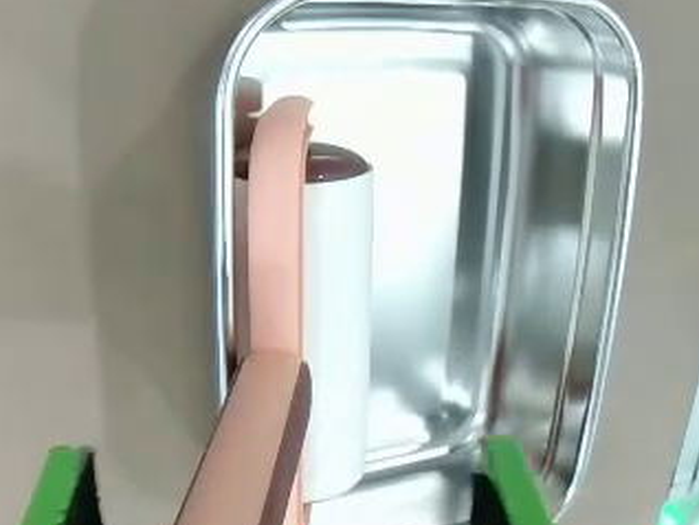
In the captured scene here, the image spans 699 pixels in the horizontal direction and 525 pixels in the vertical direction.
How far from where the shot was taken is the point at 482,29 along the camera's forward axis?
25.2 centimetres

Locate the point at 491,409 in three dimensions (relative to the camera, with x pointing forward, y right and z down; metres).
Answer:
(0.298, 0.054, 0.056)

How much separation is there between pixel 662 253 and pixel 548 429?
0.335 ft

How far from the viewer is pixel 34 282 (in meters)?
0.227

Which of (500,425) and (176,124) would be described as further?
(500,425)

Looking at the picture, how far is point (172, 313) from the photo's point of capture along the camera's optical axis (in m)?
0.248

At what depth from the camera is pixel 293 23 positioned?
228 millimetres

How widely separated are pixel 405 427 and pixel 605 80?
0.479 feet

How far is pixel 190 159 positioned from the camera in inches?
9.22

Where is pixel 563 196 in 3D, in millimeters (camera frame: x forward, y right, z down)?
(258, 71, -22)

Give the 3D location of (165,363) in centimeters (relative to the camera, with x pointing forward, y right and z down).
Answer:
(25.3, -5.9, 3.3)

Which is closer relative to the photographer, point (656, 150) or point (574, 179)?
point (574, 179)

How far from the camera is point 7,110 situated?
0.209 m

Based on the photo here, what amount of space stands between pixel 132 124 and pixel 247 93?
3.6 centimetres

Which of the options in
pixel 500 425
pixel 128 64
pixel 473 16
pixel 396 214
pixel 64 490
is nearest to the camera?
pixel 64 490

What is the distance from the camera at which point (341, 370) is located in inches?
8.76

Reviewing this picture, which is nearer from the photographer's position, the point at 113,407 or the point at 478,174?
the point at 113,407

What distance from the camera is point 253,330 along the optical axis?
0.631 ft

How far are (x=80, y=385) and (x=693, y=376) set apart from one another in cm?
27.8

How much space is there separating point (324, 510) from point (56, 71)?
16.9 cm

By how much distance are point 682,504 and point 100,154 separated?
598 millimetres

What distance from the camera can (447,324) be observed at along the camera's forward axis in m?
0.290

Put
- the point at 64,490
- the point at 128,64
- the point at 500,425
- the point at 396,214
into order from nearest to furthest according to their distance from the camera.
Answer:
the point at 64,490, the point at 128,64, the point at 396,214, the point at 500,425
